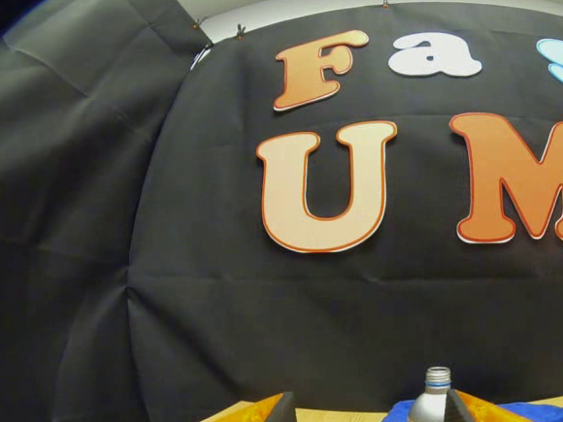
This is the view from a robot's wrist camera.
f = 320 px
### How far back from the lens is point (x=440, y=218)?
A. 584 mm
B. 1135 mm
A.

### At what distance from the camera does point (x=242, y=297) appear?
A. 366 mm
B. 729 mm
B.

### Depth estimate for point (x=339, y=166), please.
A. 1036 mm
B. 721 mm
B.

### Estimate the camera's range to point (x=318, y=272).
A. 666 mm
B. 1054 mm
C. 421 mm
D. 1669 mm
A.

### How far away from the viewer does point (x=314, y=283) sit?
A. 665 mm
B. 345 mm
A.

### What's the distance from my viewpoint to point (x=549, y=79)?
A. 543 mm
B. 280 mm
A.

